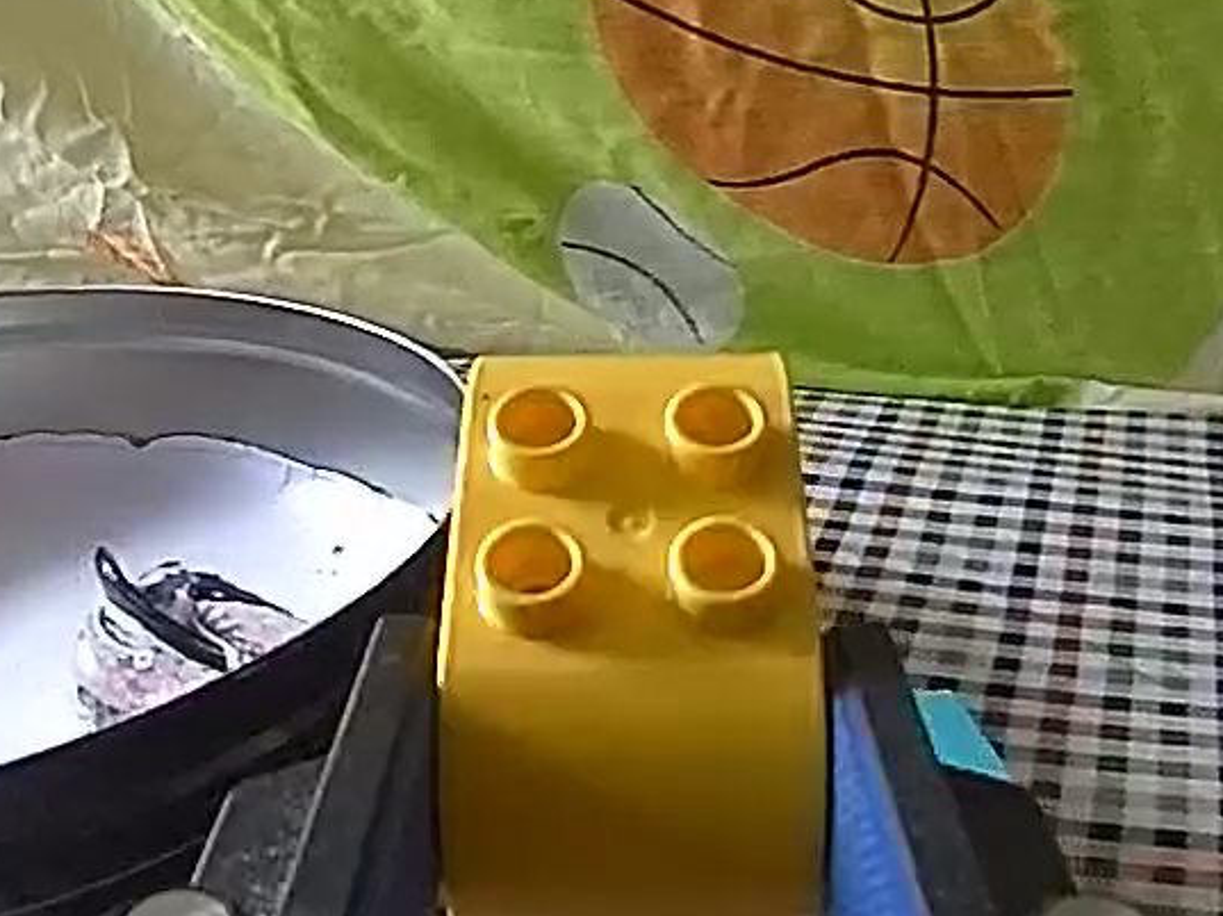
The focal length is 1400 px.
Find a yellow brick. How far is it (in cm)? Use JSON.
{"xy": [631, 671], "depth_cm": 10.9}
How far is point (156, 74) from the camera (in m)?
0.514
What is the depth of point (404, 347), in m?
0.350
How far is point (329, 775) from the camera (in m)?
0.095
